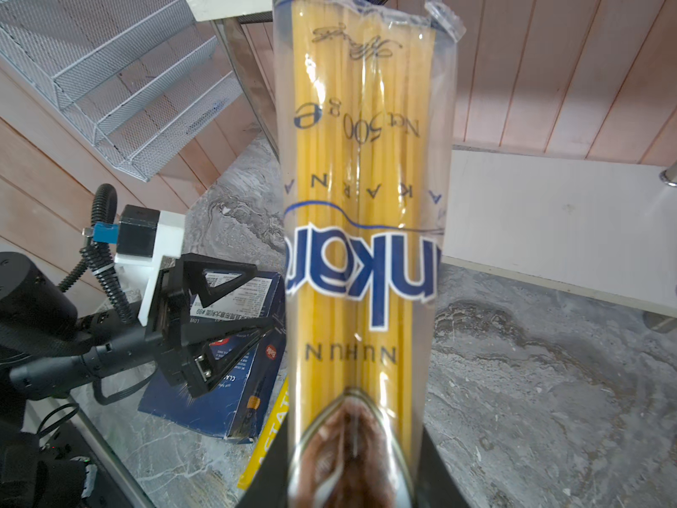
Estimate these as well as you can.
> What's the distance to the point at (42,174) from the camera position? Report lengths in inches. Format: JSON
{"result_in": 20.2}
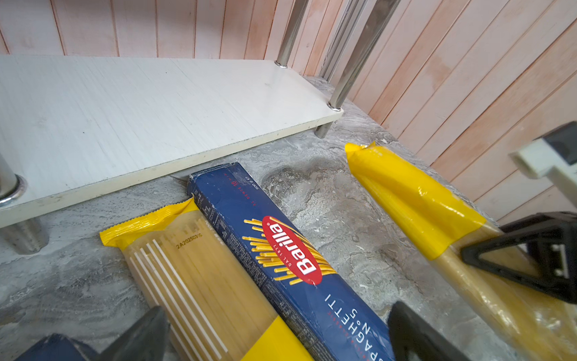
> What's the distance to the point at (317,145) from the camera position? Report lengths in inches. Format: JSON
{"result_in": 18.7}
